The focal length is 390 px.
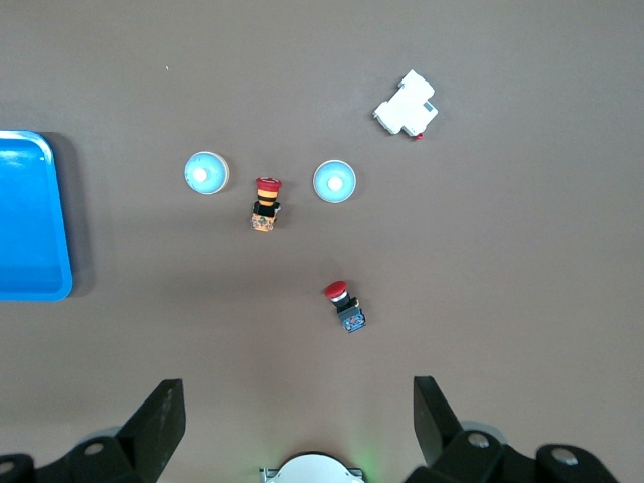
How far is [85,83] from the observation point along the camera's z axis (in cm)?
56.7

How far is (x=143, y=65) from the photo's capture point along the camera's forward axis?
1.834 ft

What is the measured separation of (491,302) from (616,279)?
198 mm

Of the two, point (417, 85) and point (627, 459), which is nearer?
point (417, 85)

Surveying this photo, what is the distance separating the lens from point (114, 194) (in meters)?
0.604

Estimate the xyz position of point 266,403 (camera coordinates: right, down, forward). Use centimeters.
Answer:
(-10.2, 28.2, 68.3)

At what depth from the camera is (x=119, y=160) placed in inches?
23.30

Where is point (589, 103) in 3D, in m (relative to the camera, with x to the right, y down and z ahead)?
(0.379, -0.201, 0.552)

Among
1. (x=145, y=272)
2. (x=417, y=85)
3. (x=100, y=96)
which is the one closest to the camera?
(x=417, y=85)

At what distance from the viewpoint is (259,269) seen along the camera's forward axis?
0.626m

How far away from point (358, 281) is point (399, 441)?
31.2cm

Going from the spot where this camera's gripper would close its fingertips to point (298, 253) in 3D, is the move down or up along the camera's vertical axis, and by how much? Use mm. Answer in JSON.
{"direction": "up", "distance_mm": 44}

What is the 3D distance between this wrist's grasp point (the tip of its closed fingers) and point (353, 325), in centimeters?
45.9

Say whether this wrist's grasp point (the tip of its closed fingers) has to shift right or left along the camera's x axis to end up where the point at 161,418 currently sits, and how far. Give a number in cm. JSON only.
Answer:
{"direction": "left", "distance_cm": 4.3}

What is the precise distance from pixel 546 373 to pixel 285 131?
1.929 feet

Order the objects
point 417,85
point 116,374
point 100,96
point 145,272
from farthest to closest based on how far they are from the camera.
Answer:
point 116,374, point 145,272, point 100,96, point 417,85

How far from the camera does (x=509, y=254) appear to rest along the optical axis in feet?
1.996

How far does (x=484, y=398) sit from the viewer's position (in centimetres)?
67.0

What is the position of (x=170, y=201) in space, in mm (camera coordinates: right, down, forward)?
(-239, -64, 605)

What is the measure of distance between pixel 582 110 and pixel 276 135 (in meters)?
0.444

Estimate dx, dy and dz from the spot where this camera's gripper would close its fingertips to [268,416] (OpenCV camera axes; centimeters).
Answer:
(-8.9, 24.8, 52.6)

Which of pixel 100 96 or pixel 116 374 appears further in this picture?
pixel 116 374

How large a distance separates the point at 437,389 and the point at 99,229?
2.068 feet

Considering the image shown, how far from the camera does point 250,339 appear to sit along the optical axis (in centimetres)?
65.5

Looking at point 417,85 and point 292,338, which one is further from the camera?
point 292,338

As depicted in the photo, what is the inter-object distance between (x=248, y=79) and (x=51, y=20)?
0.945ft

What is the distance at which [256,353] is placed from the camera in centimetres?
66.1
